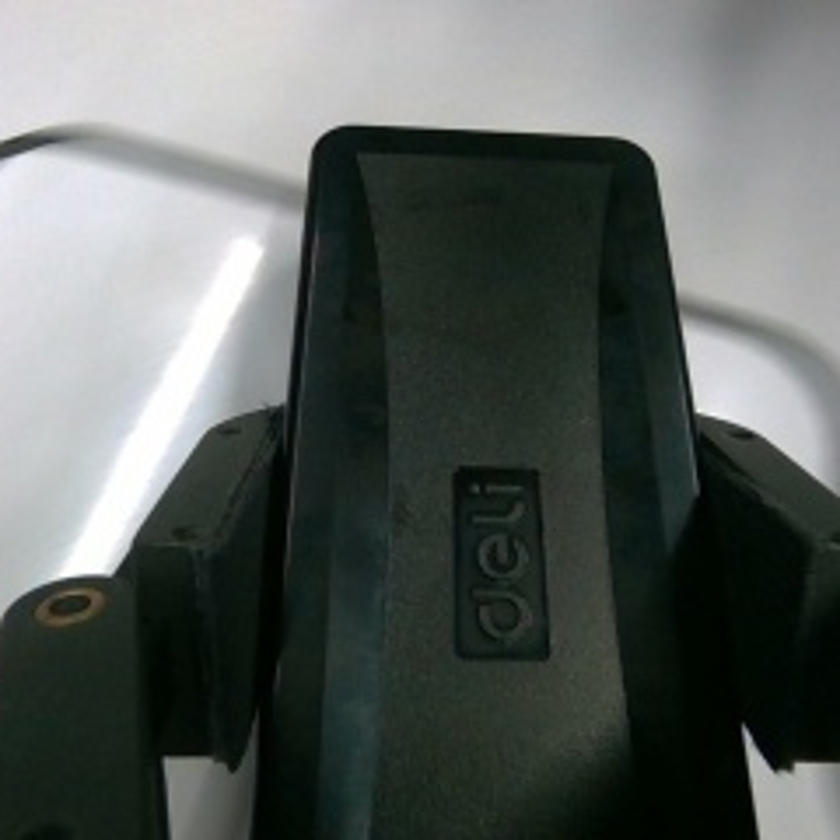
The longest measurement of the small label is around 19 millimetres.
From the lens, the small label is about 79 millimetres away.
